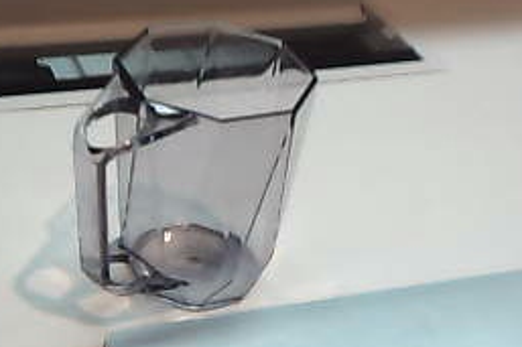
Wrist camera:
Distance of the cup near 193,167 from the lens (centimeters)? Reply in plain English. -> In camera coordinates, the cup near 193,167 has a depth of 35.5 centimeters.
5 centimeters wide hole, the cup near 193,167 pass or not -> No
